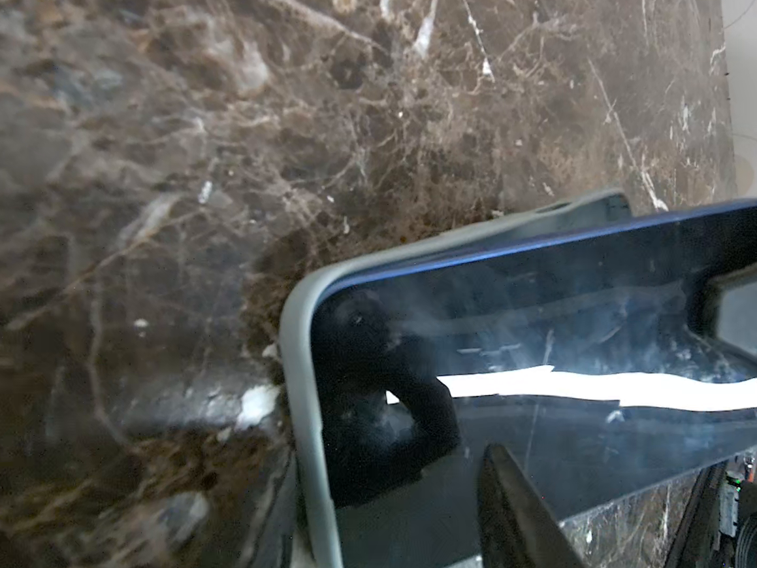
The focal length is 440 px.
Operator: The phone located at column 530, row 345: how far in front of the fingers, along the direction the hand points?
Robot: approx. 24 mm
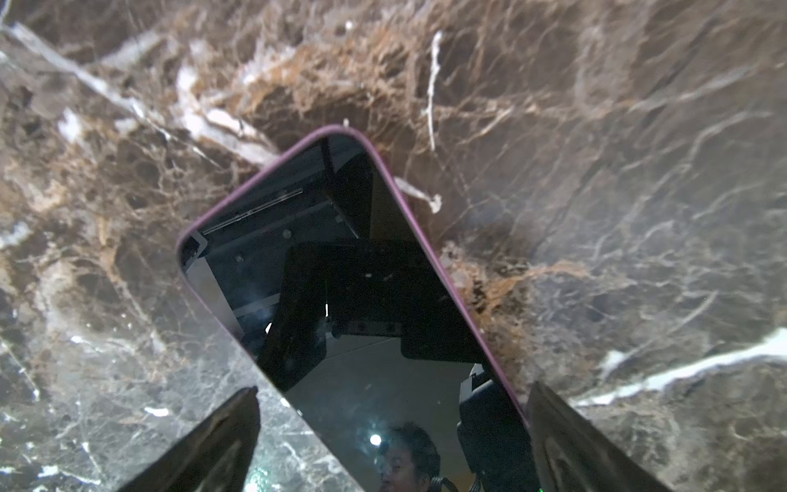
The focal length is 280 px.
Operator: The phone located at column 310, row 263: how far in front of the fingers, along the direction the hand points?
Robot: approx. 19 mm
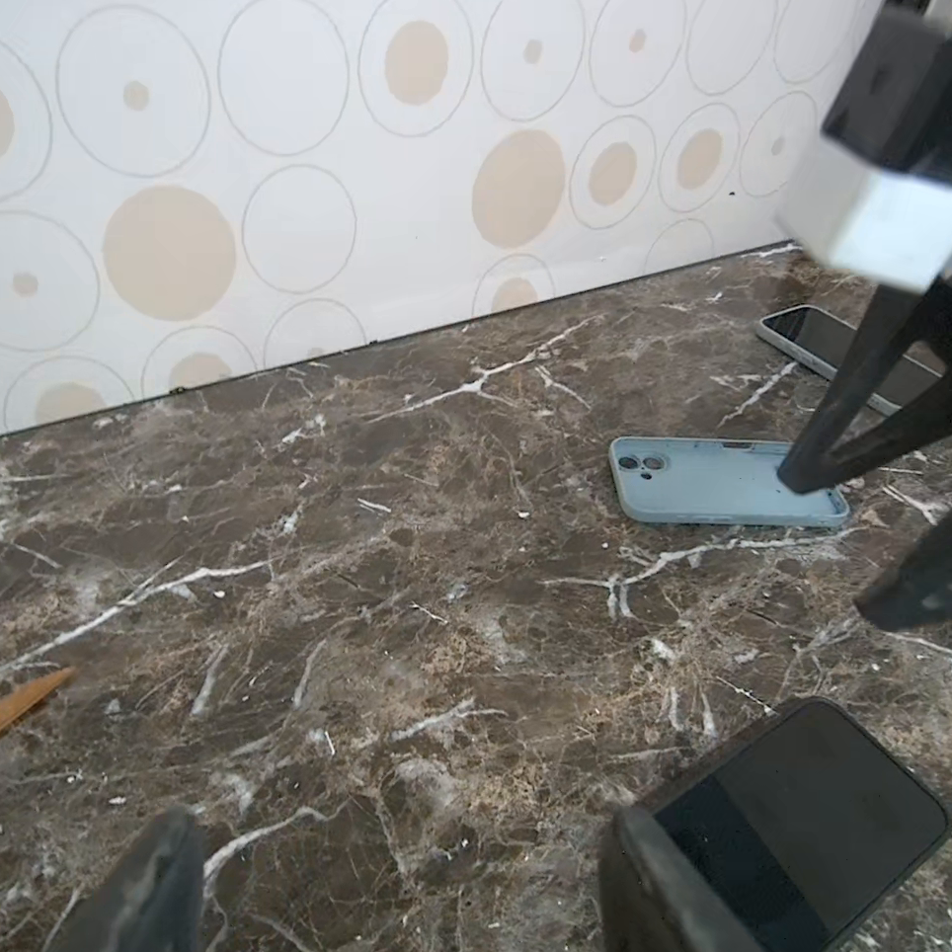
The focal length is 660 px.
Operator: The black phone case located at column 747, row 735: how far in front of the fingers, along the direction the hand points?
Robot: approx. 184 mm
